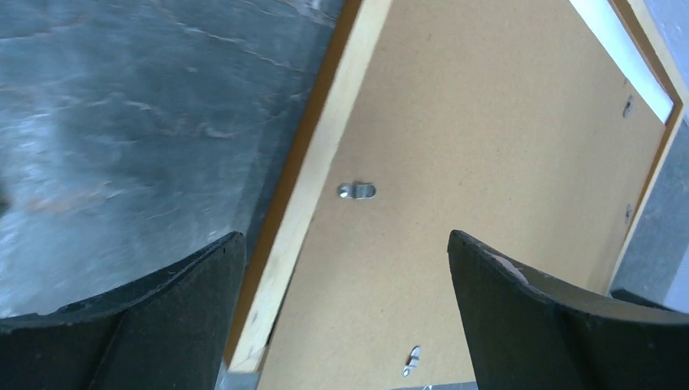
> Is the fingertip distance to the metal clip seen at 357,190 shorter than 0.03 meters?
no
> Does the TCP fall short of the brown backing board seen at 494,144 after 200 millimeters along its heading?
no
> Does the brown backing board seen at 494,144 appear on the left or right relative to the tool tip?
right
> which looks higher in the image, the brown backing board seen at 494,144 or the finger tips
the brown backing board seen at 494,144
